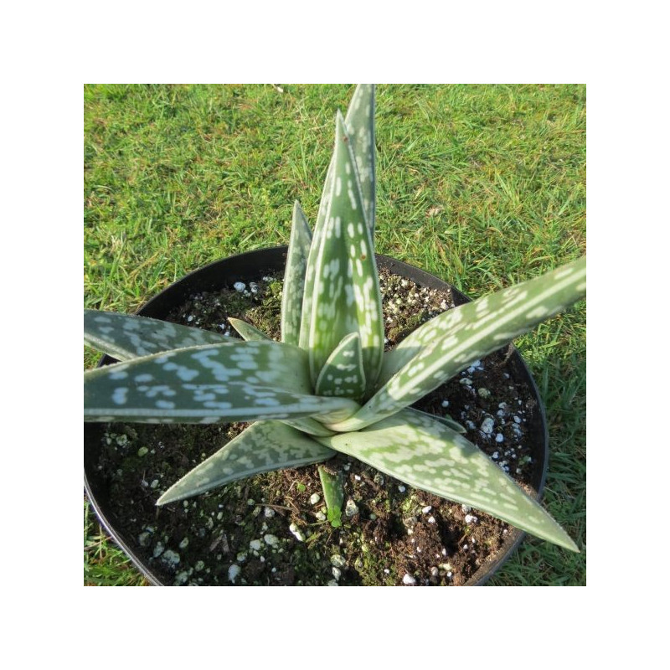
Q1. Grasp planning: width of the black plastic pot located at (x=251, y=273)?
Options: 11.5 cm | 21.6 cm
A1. 21.6 cm

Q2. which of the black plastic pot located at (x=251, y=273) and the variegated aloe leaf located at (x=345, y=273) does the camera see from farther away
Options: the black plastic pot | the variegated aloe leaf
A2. the black plastic pot

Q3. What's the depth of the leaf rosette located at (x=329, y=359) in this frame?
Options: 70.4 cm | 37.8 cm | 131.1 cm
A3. 37.8 cm

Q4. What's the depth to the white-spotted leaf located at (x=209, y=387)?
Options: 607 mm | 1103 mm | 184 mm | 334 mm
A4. 334 mm

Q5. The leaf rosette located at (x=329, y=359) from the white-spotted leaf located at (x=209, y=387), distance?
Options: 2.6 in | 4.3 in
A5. 2.6 in

